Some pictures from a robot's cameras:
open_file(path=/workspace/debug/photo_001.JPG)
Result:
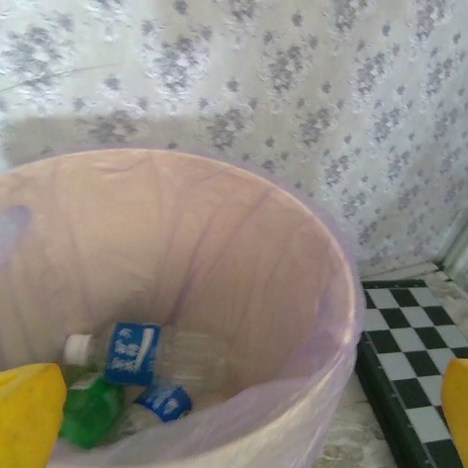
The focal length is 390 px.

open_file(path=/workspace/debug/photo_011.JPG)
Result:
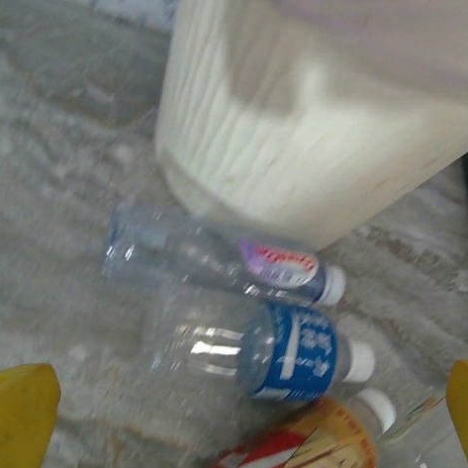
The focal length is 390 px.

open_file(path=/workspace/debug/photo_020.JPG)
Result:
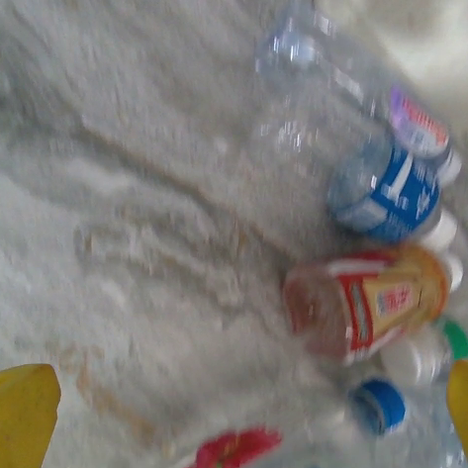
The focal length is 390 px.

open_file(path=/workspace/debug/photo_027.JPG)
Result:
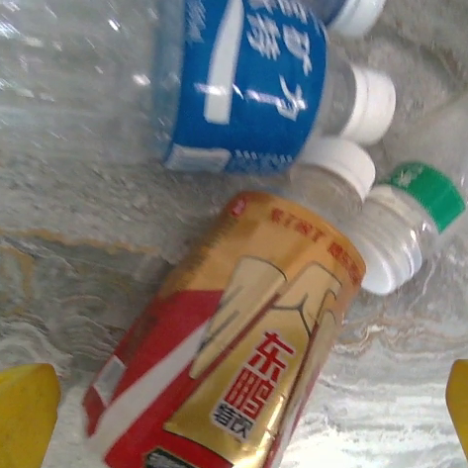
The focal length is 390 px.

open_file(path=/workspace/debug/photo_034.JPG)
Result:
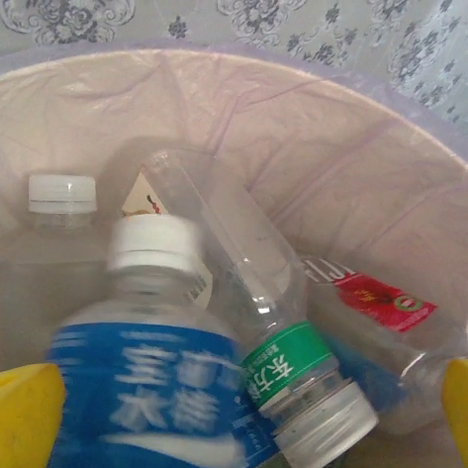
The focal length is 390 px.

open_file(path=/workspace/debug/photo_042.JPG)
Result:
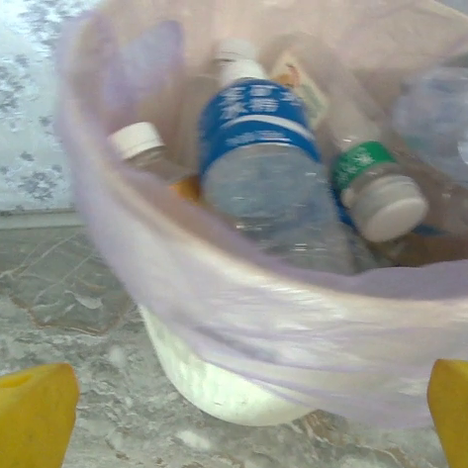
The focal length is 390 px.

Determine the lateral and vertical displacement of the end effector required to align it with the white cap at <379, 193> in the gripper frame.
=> 7.2 cm right, 0.1 cm up
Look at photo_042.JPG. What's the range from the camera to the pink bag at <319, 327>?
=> roughly 12.8 cm
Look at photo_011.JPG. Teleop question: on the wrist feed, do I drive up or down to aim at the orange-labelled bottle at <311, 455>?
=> down
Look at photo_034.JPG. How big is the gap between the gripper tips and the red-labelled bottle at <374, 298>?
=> roughly 12.2 cm
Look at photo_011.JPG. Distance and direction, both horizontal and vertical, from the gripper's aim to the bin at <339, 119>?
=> 4.5 cm right, 4.1 cm up
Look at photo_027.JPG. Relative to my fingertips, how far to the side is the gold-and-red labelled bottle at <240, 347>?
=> 0.3 cm left
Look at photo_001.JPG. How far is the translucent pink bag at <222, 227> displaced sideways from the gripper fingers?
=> 2.7 cm left
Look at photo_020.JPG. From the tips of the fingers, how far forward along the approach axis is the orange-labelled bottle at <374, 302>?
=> roughly 11.1 cm
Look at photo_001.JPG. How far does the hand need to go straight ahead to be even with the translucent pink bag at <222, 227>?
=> roughly 27.1 cm
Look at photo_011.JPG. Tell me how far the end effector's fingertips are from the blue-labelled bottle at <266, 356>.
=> roughly 14.8 cm
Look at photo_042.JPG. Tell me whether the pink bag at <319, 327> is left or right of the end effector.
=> right
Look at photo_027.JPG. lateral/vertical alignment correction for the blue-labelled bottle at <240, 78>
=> 0.3 cm left, 6.5 cm up
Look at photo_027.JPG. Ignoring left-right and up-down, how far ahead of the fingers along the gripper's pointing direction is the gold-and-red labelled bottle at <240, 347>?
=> roughly 1.4 cm
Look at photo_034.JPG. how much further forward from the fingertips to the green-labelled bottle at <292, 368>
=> roughly 4.8 cm
